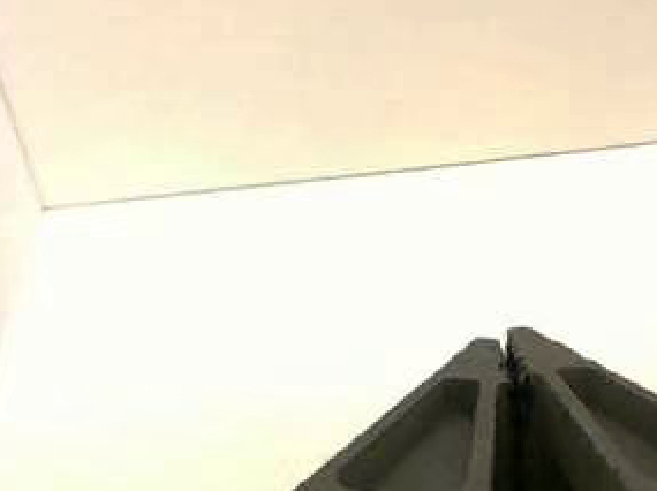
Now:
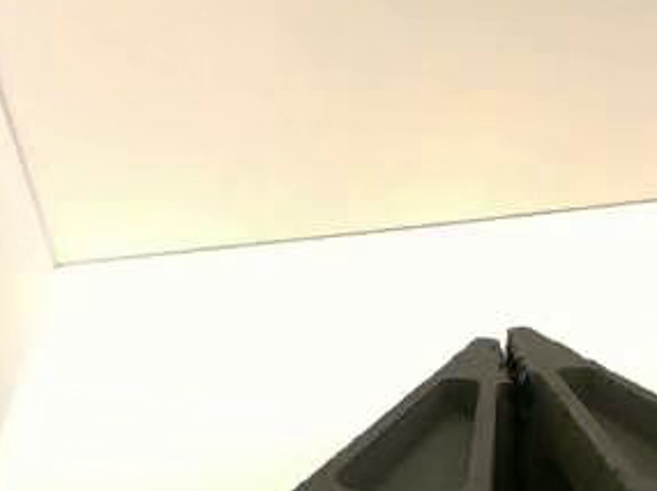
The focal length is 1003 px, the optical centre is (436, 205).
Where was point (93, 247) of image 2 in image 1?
[83, 191]
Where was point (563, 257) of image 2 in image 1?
[563, 200]
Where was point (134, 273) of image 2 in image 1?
[125, 216]
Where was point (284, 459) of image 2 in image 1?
[279, 406]
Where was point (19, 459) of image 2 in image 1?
[10, 406]
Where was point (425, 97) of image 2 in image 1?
[422, 36]
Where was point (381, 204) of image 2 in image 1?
[377, 146]
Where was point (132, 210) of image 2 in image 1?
[122, 153]
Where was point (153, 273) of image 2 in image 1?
[144, 216]
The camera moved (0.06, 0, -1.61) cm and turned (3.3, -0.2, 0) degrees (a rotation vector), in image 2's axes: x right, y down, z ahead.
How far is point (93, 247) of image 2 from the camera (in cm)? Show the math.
Same point in image 1: (83, 191)
Lens distortion: small
Corrected for the turn = (83, 191) rotated by (-3.3, 0.2, 0) degrees = (87, 249)
Shift in x = 87 − 93 = -6 px, too small to triangulate
Depth ≈ 76.4 cm
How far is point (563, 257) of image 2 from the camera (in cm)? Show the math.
Same point in image 1: (563, 200)
Lens distortion: small
Corrected for the turn = (563, 200) rotated by (-3.3, 0.2, 0) degrees = (567, 258)
Shift in x = 567 − 563 = 4 px, too small to triangulate
Depth ≈ 71.2 cm
